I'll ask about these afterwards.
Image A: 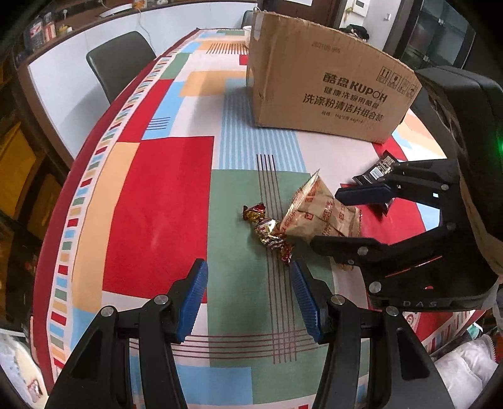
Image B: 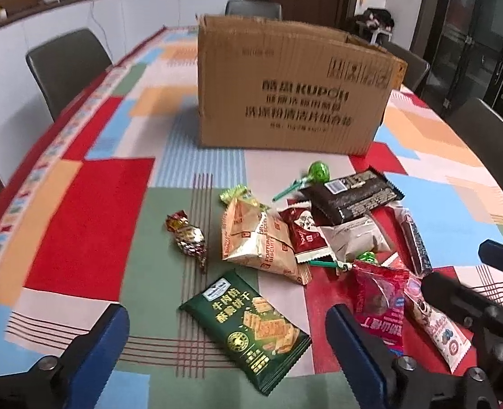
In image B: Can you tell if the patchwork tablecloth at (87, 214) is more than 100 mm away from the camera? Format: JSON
{"answer": true}
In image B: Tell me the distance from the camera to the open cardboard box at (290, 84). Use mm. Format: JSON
{"answer_mm": 283}
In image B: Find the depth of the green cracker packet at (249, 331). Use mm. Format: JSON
{"answer_mm": 175}
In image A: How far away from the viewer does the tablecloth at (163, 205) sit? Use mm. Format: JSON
{"answer_mm": 174}
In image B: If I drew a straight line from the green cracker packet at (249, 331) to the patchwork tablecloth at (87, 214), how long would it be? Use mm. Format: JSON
{"answer_mm": 194}
